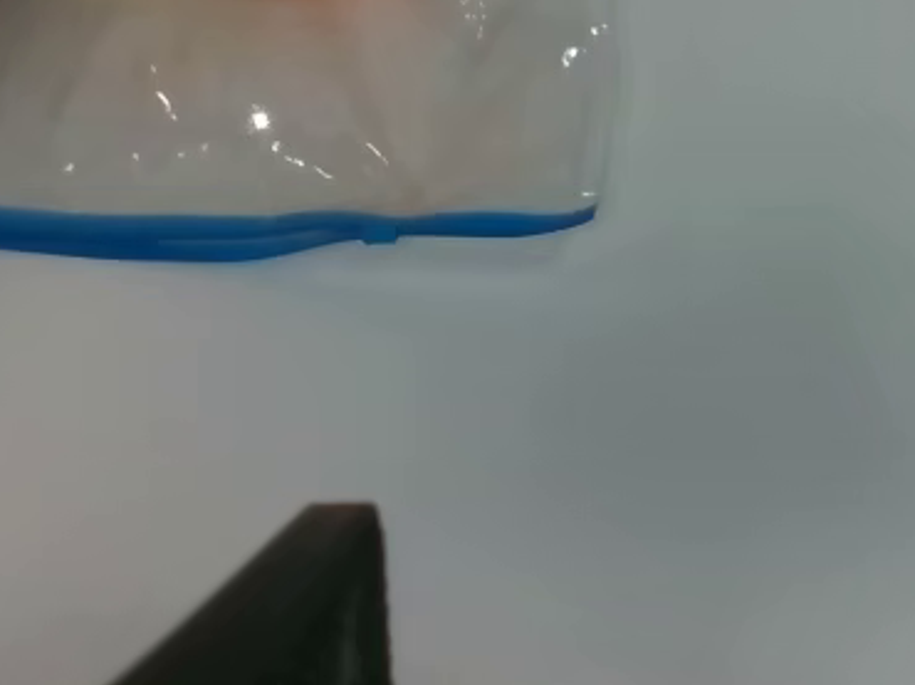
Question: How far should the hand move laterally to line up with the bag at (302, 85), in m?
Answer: 0.119m left or so.

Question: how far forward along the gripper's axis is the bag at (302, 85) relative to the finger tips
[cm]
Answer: Estimated 40.0cm.

